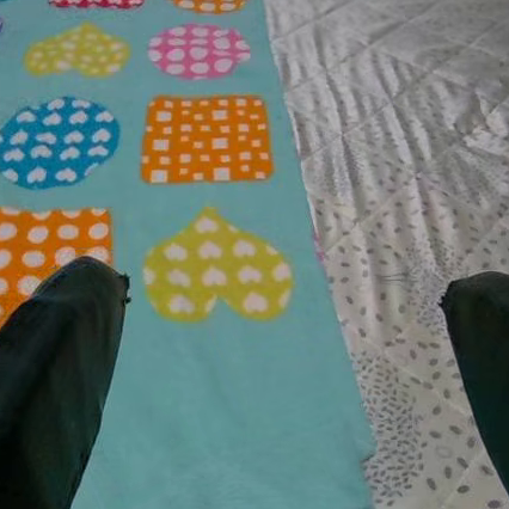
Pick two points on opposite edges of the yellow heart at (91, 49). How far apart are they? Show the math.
Physical span ≈ 12.4 cm
Edges: (30, 47), (129, 51)
Span in the image = √((129 − 30)² + (51 − 47)²) = 99 px
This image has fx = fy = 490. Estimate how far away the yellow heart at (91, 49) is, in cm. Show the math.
Depth = focal length × physical span ÷ span in the image = 490 × 12.4 ÷ 99 = 61.4 cm
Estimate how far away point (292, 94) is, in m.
0.59
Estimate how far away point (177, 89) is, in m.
0.58
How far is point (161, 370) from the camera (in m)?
0.37
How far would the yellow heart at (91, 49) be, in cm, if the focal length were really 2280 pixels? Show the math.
Depth = focal length × physical span ÷ span in the image = 2280 × 12.4 ÷ 99 = 285.6 cm
